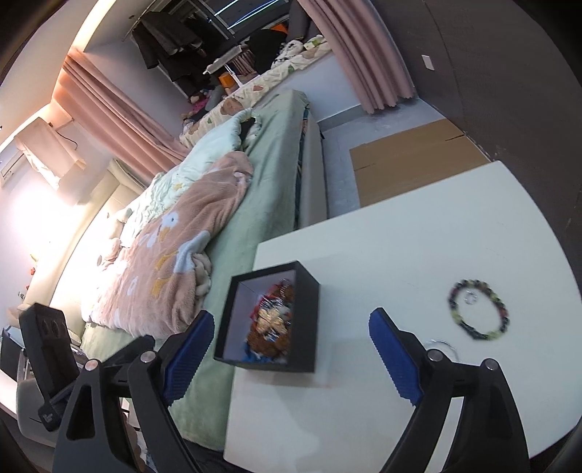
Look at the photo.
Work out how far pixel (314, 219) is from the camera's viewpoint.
Approximately 28.9 inches.
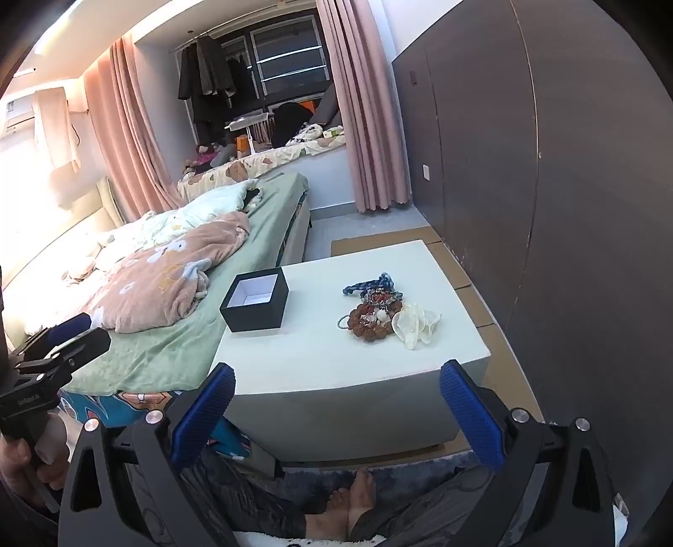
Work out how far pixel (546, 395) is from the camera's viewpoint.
Approximately 21.2 inches.
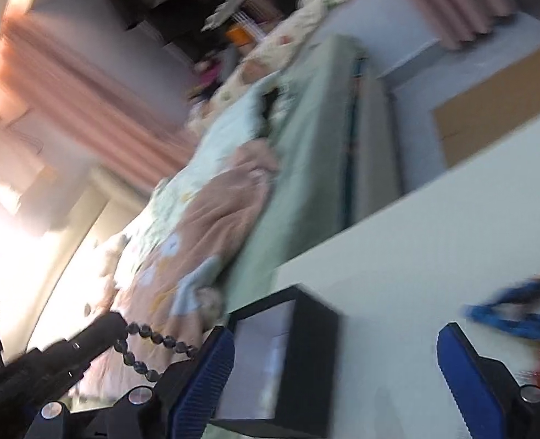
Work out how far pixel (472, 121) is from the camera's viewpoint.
Approximately 38.9 inches.
